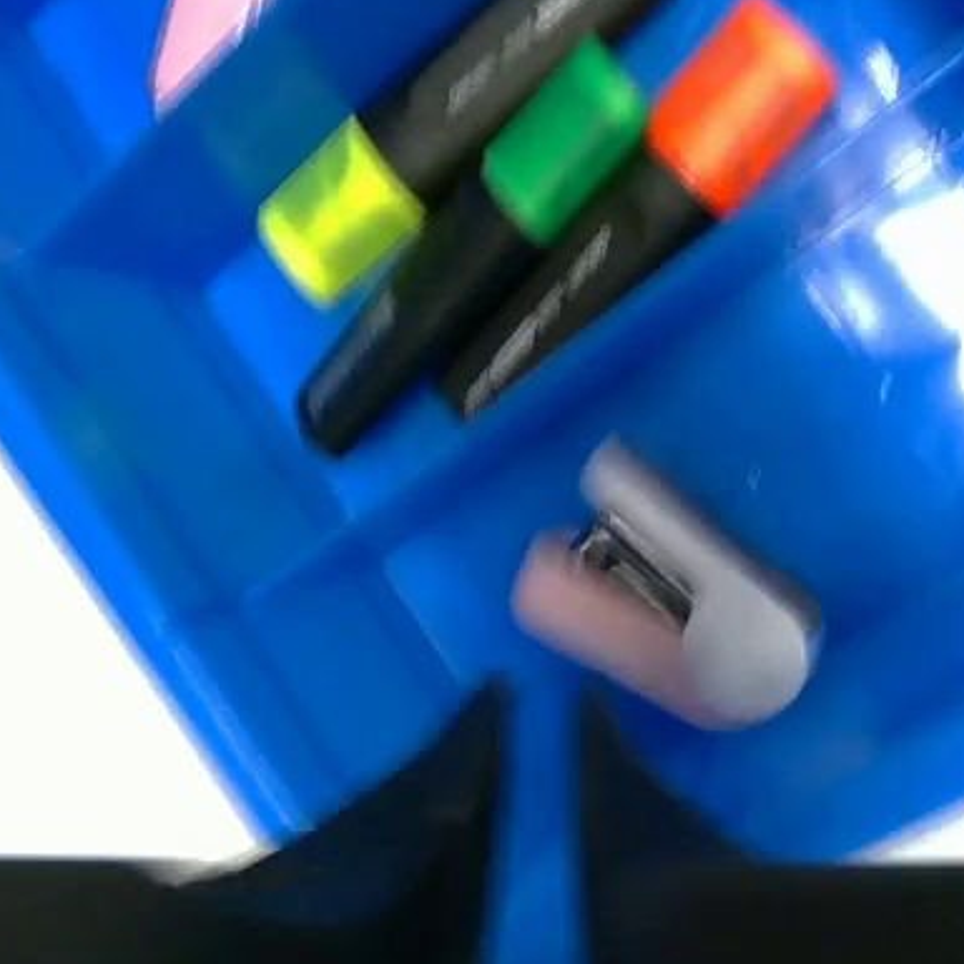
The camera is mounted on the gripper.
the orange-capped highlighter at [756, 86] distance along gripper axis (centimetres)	11.9
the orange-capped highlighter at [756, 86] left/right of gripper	right
